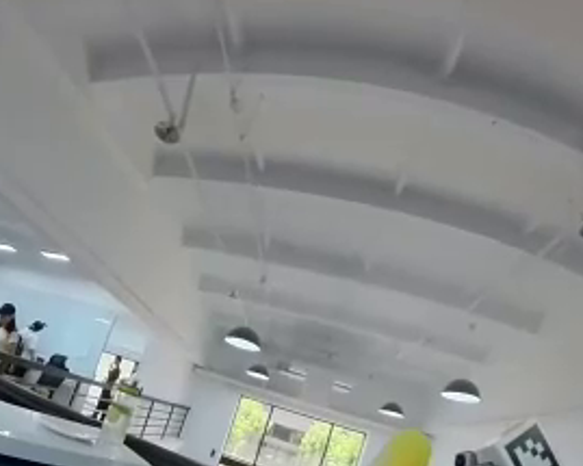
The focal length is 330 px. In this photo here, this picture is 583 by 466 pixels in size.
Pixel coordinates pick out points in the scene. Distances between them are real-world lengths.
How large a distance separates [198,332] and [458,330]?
15.507ft

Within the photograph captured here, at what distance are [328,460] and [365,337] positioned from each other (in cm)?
243.1

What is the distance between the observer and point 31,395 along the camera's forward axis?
0.774 m

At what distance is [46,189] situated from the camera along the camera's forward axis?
2.354 m

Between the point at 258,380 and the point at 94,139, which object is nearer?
the point at 94,139

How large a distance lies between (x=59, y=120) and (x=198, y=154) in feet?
5.260

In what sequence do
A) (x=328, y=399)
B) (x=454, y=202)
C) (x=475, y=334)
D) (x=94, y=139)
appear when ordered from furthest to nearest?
(x=328, y=399)
(x=475, y=334)
(x=454, y=202)
(x=94, y=139)

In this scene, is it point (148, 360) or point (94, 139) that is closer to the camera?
point (94, 139)

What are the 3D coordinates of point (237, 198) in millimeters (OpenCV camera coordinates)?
(-669, -453, 4277)

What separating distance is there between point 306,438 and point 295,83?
5.551m

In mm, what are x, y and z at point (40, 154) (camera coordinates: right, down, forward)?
(-1947, -790, 2258)

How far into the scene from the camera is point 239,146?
3602mm

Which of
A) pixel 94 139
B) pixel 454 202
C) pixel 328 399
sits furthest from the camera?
pixel 328 399

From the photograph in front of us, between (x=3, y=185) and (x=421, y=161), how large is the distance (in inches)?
139.98

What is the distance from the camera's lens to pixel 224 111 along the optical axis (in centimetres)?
318.8

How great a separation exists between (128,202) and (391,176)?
2.892m

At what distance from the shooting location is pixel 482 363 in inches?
210.19

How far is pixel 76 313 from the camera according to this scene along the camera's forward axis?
14.581 ft

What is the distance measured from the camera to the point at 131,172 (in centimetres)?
366.1

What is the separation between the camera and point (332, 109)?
304.0 centimetres

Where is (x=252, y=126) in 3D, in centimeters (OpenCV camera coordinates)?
(-34.7, -104.8, 334.5)

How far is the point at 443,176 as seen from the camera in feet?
11.148
